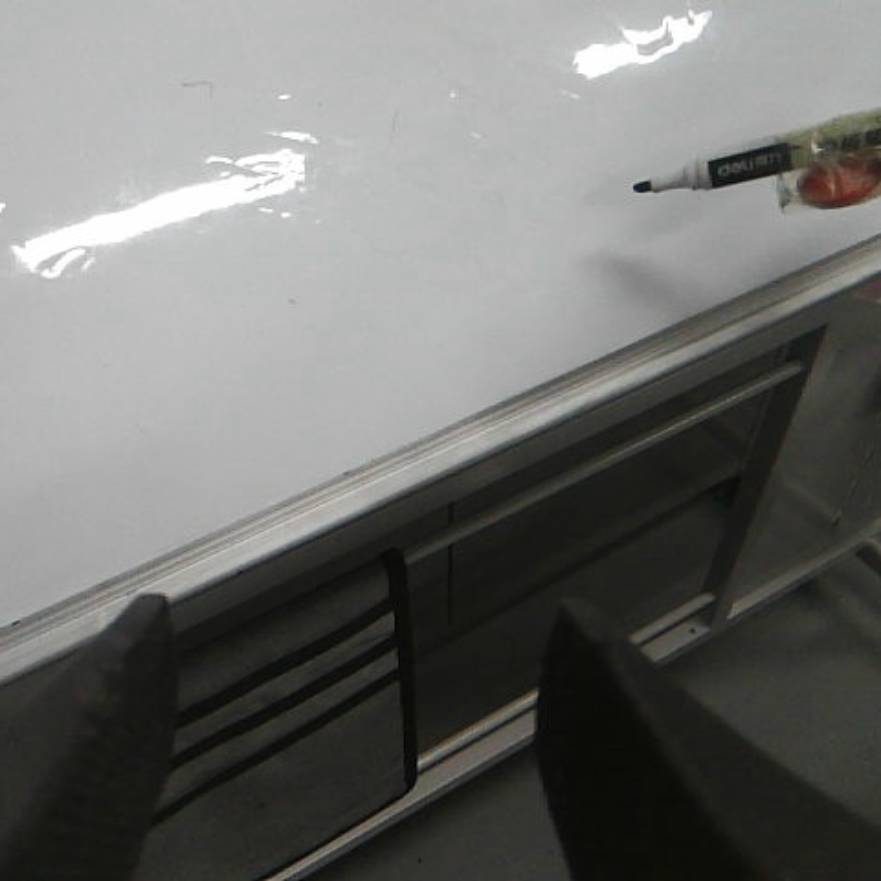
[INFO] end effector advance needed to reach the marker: 0.236 m.
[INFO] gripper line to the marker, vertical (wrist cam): 0.040 m up.
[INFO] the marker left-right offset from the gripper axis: 0.148 m right.
